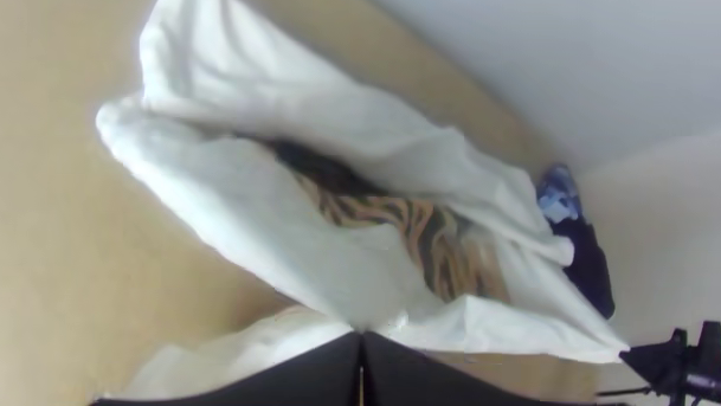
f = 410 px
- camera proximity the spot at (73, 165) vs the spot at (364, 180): spot at (73, 165)
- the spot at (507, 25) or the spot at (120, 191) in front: spot at (120, 191)
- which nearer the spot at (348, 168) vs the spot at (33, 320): spot at (33, 320)
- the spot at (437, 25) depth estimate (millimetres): 761
